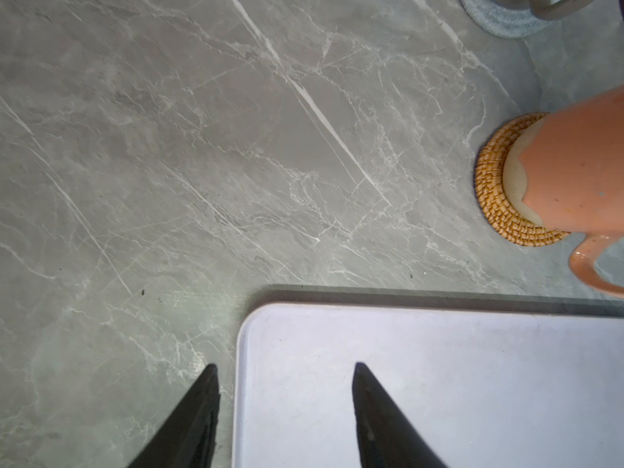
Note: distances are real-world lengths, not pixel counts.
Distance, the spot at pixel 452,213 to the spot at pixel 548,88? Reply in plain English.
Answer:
Measured in 3D, the distance from the spot at pixel 452,213 to the spot at pixel 548,88 is 13.1 cm.
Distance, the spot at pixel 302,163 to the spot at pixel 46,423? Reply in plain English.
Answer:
Measured in 3D, the distance from the spot at pixel 302,163 to the spot at pixel 46,423 is 31.3 cm.
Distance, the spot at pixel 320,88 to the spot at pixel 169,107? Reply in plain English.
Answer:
Measured in 3D, the distance from the spot at pixel 320,88 to the spot at pixel 169,107 is 12.9 cm.
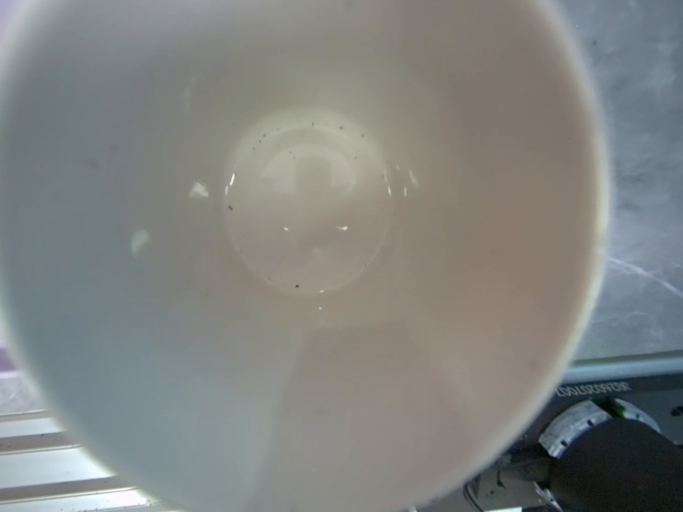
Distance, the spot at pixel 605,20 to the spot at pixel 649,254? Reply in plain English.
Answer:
Measured in 3D, the distance from the spot at pixel 605,20 to the spot at pixel 649,254 is 11.0 cm.
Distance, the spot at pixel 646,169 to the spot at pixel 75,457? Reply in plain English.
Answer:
Measured in 3D, the distance from the spot at pixel 646,169 to the spot at pixel 75,457 is 32.0 cm.
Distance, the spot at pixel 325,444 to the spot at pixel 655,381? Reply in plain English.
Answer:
Measured in 3D, the distance from the spot at pixel 325,444 to the spot at pixel 655,381 is 22.0 cm.
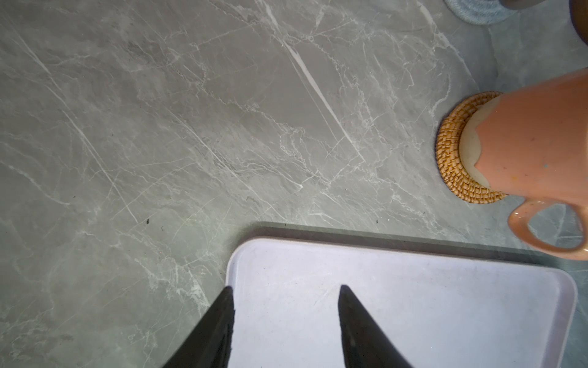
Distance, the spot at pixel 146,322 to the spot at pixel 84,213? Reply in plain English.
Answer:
Measured in 3D, the distance from the spot at pixel 146,322 to the spot at pixel 84,213 is 12.3 cm.
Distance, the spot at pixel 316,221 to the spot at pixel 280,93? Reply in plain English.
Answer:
Measured in 3D, the distance from the spot at pixel 316,221 to the spot at pixel 280,93 is 12.6 cm.
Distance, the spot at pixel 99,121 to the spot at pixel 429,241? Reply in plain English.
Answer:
Measured in 3D, the distance from the spot at pixel 99,121 to the spot at pixel 429,241 is 35.5 cm.
